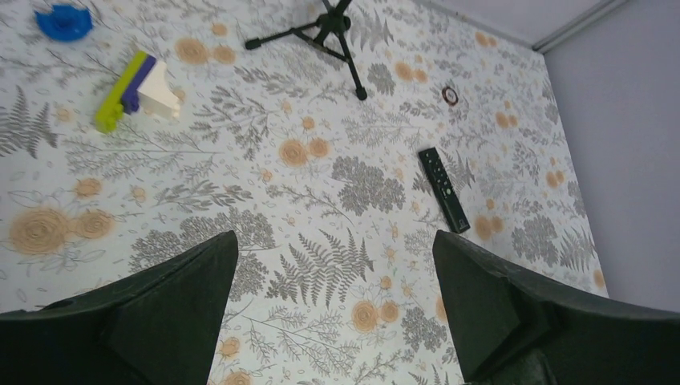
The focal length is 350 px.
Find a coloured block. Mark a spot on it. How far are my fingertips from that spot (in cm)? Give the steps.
Where the fingertips would meet: pixel (336, 239), depth ~ 14.9 cm
Coloured block: pixel (109, 112), depth ~ 34.7 cm
Forward = object depth - fingertip depth = 34.7 - 14.9 = 19.8 cm
Right of the fingertips ~ -23.4 cm
Down from the fingertips ~ -10.4 cm
Straight-line distance = sqrt(forward**2 + right**2 + down**2) = sqrt(19.8**2 + (-23.4)**2 + (-10.4)**2) = 32.4 cm
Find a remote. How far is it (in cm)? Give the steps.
Pixel: (433, 166)
Opposite edges: (425, 149), (461, 232)
Size in pixels = sqrt((461 - 425)**2 + (232 - 149)**2) = 90 px
True size ~ 14.9 cm
Depth = focal length * true size / size in pixels = 350 * 14.9 / 90 = 57.9 cm
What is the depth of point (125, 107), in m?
0.37
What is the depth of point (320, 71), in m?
0.53
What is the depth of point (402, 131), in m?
0.58
